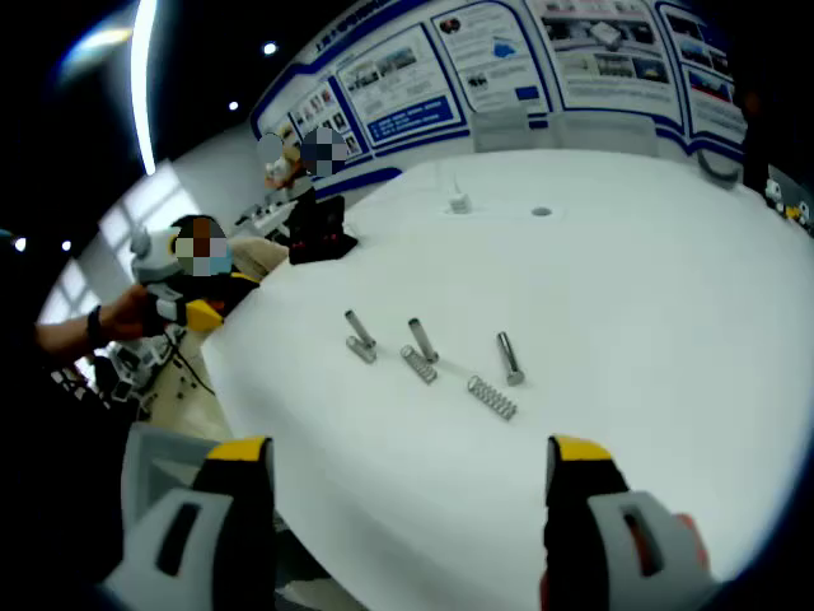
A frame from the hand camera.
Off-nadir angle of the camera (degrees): 54°
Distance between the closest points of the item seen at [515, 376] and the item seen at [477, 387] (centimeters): 1.1 cm
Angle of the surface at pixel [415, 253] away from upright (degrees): 90°
